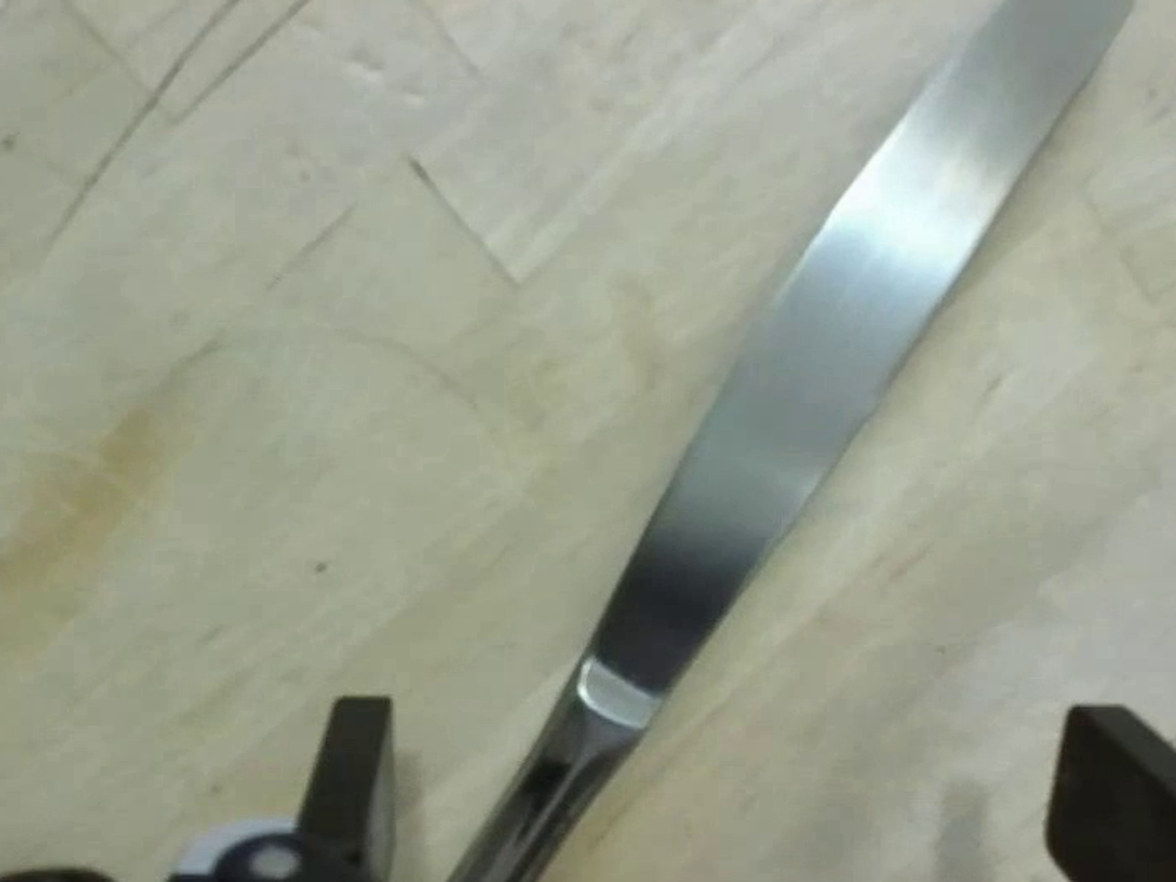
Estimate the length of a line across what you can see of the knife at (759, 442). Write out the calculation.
Actual span: about 2.1 cm
Edges: (709, 411), (820, 481)
Span in pixels = sqrt((820 - 709)^2 + (481 - 411)^2) = 131 px
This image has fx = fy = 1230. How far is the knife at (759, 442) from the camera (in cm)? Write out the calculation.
Depth = focal length * actual span / span in pixels = 1230 * 2.1 / 131 = 19.7 cm
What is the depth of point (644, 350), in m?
0.182
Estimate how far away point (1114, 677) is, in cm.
20.9
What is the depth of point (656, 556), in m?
0.189
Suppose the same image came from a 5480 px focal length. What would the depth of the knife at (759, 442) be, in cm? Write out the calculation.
Depth = focal length * actual span / span in pixels = 5480 * 2.1 / 131 = 87.8 cm
